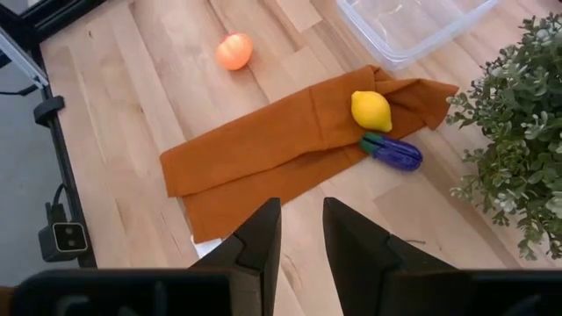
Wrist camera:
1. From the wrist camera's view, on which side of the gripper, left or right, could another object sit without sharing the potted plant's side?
left
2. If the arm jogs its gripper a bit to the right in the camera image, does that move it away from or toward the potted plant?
toward
